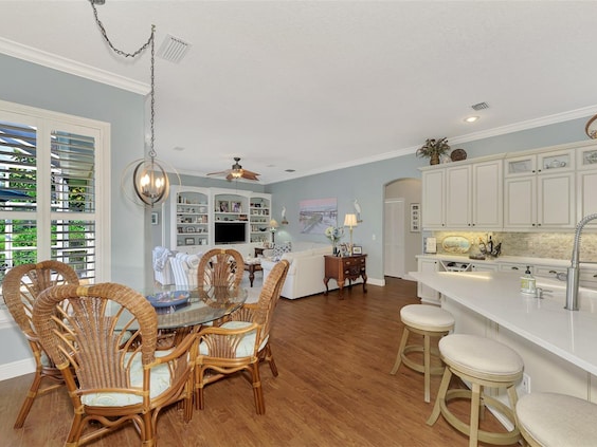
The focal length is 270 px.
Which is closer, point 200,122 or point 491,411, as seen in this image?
point 491,411

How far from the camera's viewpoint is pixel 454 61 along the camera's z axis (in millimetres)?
2457

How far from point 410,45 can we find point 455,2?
1.50 feet

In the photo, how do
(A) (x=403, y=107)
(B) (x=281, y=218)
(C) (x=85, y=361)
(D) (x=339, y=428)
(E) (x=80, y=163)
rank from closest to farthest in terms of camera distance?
(C) (x=85, y=361)
(D) (x=339, y=428)
(E) (x=80, y=163)
(A) (x=403, y=107)
(B) (x=281, y=218)

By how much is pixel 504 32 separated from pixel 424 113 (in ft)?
5.13

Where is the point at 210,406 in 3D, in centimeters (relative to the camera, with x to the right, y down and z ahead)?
(-67, 140, 206)

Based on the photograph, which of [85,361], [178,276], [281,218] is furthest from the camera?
[281,218]

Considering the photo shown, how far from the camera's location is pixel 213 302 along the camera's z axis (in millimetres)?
2257

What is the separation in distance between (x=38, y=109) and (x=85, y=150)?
1.47 feet

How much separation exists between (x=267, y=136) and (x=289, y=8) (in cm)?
288

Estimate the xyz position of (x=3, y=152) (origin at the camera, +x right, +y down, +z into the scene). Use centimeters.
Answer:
(-250, -60, 233)

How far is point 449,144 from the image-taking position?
15.6 feet

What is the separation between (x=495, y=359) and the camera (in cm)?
142

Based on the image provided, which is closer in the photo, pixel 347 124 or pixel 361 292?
pixel 347 124

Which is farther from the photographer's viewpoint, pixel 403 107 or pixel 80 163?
pixel 403 107

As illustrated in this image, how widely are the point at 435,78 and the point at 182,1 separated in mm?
2385

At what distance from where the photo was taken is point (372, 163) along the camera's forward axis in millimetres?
6099

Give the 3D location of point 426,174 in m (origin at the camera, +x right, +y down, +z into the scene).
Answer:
(2.30, -0.88, 4.79)

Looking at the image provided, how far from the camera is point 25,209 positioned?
94.9 inches

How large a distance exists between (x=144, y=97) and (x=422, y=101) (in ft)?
10.7

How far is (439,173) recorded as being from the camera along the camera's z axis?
15.1 ft

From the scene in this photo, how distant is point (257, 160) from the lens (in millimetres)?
6427

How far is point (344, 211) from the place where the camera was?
267 inches
